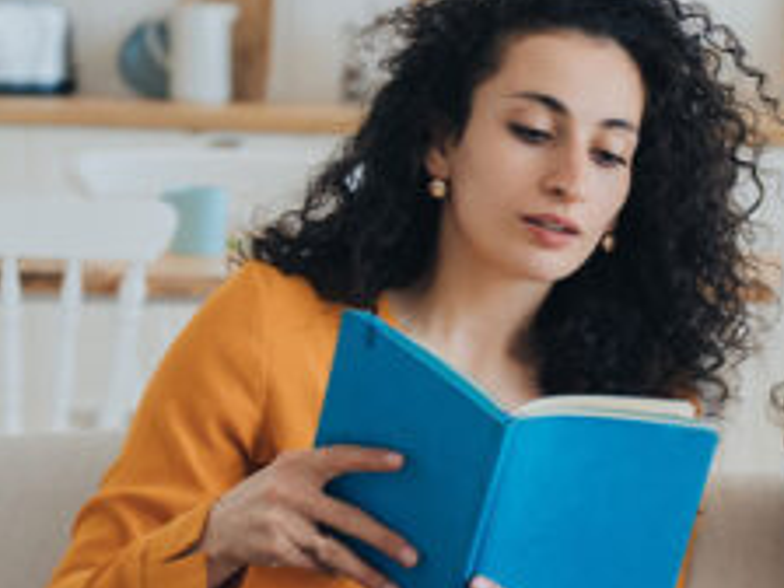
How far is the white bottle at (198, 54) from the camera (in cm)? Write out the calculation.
Edge pixels: (205, 2), (198, 105)
Actual size ~ 22.3 cm
Size in the image = sqrt((205 - 198)**2 + (105 - 2)**2) = 103 px
Focal length ~ 2120 px
Distance from the camera = focal length * actual size / size in the image = 2120 * 22.3 / 103 = 459.0 cm
